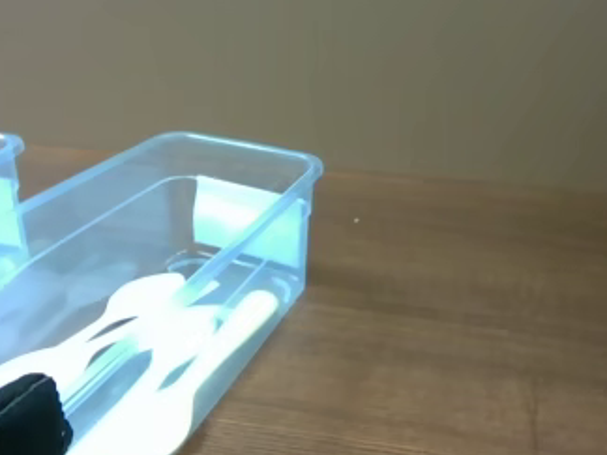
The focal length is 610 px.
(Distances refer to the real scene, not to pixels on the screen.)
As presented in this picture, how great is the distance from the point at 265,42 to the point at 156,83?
0.127m

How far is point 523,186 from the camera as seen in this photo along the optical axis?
0.614 m

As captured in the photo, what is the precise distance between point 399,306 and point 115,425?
0.224m

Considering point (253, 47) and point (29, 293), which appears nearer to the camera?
point (29, 293)

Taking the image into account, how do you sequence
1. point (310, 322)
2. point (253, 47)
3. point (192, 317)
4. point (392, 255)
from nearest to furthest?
1. point (192, 317)
2. point (310, 322)
3. point (392, 255)
4. point (253, 47)

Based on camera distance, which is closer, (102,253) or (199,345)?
(199,345)

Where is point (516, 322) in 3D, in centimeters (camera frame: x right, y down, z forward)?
(14.9, 6.7, 41.9)

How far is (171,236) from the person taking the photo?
0.484m

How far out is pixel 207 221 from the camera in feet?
1.570

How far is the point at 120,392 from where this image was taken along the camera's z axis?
0.265 meters

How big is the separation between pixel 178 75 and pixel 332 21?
0.171 metres

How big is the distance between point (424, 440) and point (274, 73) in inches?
15.75

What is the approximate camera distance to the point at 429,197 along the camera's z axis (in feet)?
1.939

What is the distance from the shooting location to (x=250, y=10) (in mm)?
583

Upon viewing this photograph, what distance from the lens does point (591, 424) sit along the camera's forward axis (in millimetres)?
338

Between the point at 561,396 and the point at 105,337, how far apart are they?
284mm

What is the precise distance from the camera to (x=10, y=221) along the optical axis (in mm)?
352

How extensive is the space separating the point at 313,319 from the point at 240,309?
68 millimetres

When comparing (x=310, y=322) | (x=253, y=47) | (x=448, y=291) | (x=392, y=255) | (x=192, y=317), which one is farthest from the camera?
(x=253, y=47)

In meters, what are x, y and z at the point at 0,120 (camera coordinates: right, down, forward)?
(-0.334, -0.120, 0.698)

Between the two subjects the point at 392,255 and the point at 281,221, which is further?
the point at 392,255

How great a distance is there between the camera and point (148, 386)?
0.958ft

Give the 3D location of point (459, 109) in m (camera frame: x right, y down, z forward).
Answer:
(0.157, -0.118, 0.590)
